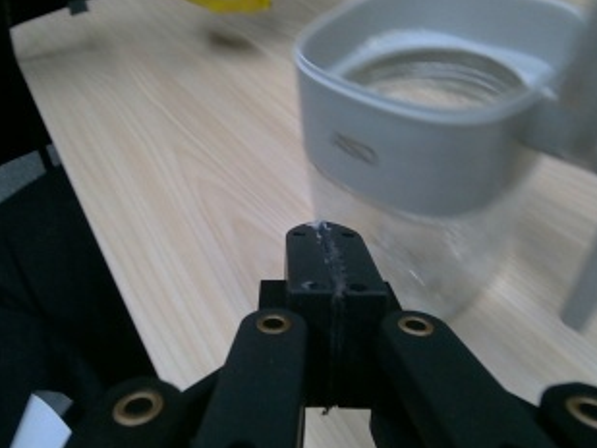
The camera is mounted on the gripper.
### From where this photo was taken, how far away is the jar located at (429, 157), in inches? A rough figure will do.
4 in

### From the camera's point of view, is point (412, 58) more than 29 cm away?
No

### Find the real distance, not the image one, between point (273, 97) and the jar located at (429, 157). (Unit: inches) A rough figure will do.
8 in

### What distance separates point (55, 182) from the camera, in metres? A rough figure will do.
0.39 m

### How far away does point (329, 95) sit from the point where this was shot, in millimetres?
119 mm

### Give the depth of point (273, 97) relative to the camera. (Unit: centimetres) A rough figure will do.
30 cm

